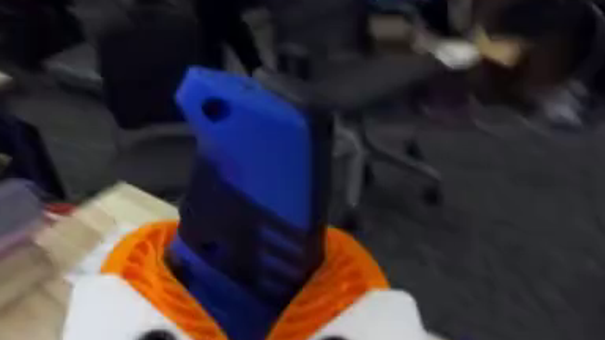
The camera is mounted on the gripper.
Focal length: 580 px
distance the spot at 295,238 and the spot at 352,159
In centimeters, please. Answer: 256.8 cm
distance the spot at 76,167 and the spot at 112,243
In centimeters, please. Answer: 231.2 cm
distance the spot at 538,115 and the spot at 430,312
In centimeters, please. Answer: 163.1 cm
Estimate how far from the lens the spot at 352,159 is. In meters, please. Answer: 2.716 m
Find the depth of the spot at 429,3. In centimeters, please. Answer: 355.4 cm
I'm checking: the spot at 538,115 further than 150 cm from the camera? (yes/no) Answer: Yes
